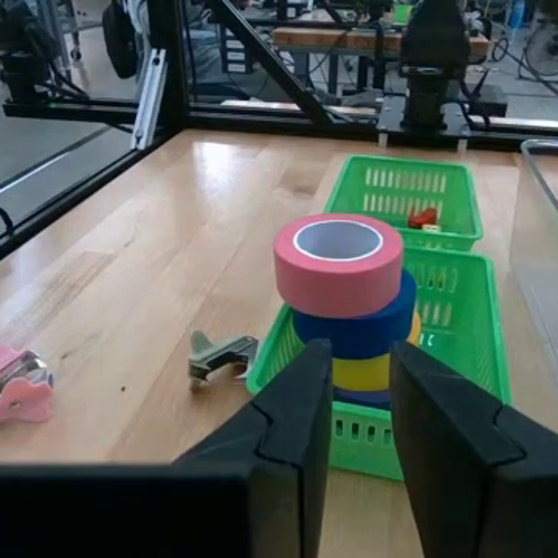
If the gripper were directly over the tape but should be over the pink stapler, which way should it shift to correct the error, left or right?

left

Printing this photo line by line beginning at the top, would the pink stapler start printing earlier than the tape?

no

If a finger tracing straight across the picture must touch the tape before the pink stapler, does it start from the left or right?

right

